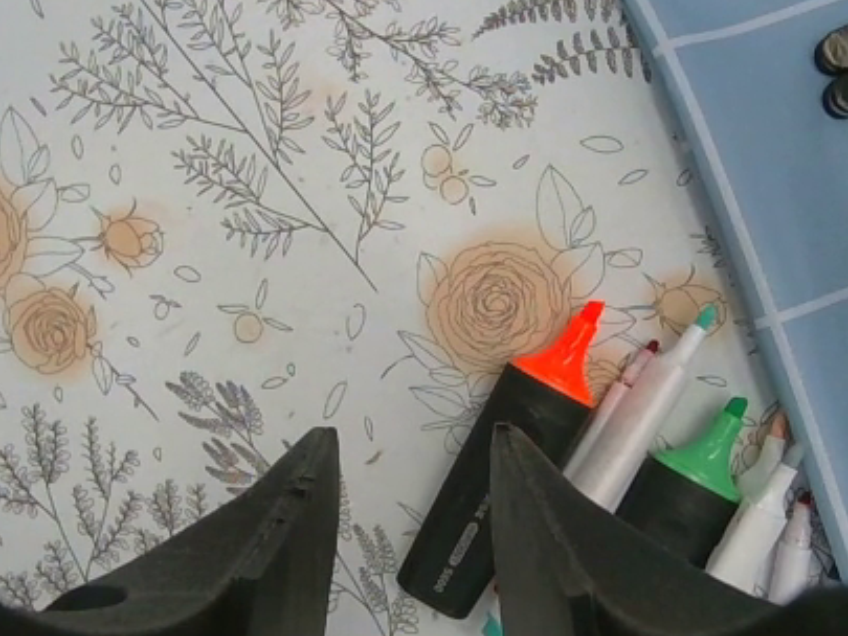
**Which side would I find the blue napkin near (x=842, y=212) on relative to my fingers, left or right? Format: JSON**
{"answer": "right"}

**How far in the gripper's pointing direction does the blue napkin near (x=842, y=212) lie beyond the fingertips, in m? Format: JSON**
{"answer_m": 0.097}

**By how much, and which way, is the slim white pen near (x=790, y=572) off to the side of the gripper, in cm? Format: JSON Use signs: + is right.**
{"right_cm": 10.7}

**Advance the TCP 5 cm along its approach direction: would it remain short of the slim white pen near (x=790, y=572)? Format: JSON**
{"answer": false}

